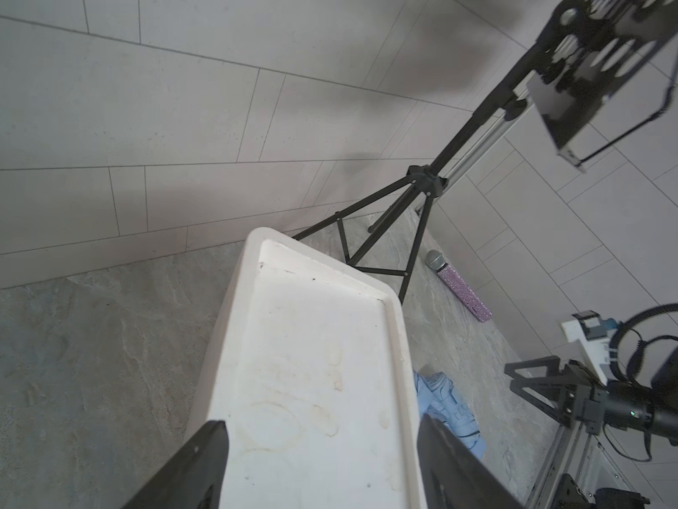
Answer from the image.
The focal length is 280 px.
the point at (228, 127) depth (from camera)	37.6 centimeters
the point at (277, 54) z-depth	33.4 centimeters
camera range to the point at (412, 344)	65.7 centimeters
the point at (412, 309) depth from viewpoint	71.7 centimeters
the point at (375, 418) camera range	25.4 centimeters
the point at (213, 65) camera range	30.8 centimeters
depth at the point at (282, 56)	33.9 centimeters
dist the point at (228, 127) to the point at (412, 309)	55.6 centimeters
